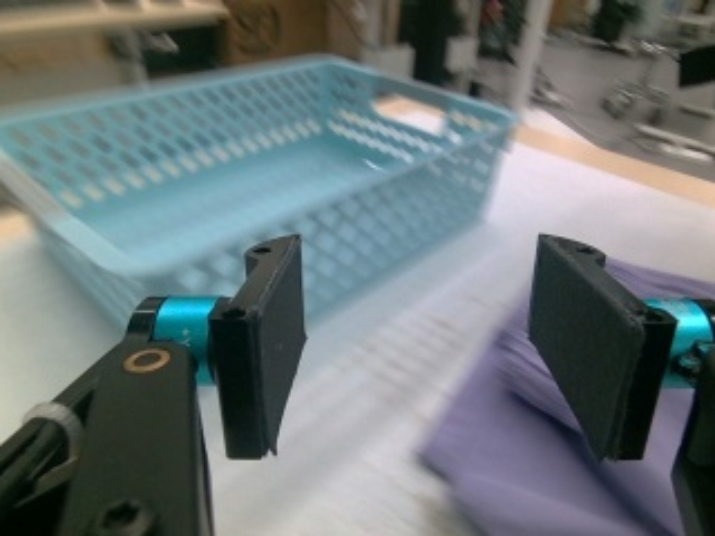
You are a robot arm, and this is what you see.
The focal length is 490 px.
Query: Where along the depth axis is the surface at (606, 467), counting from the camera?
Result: Somewhere near 0.200 metres.
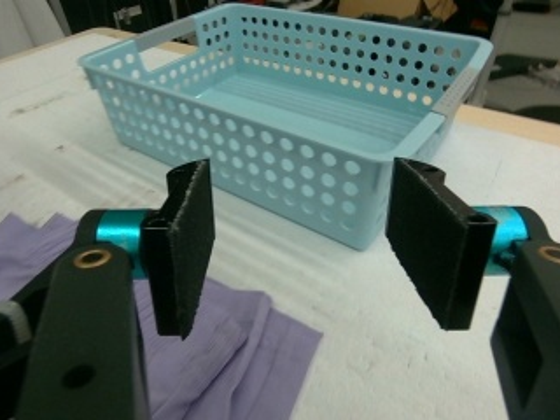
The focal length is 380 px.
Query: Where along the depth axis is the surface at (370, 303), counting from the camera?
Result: Somewhere near 0.229 metres.
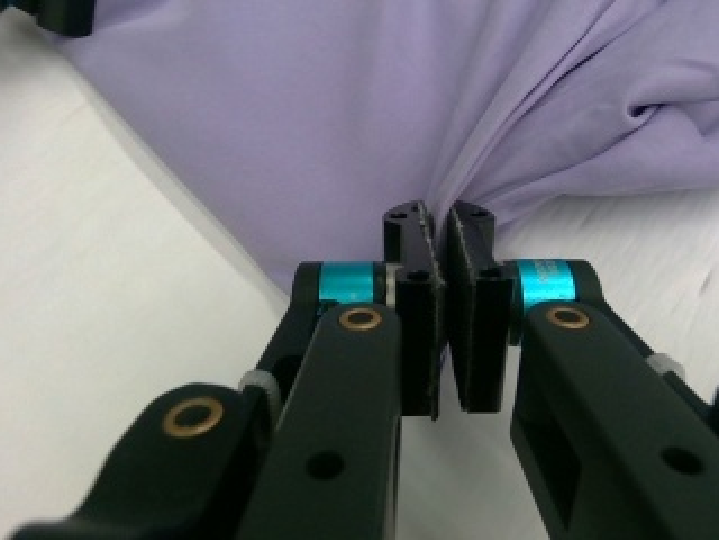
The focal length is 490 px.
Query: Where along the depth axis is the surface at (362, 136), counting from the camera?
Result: Somewhere near 0.124 metres.
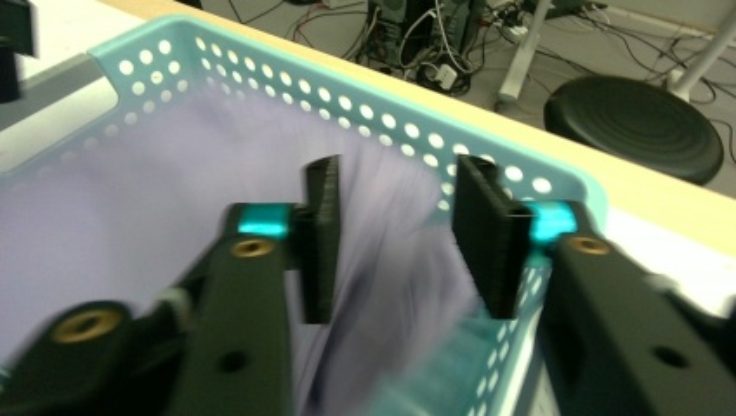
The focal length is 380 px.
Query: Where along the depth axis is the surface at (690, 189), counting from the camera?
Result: Somewhere near 0.309 metres.
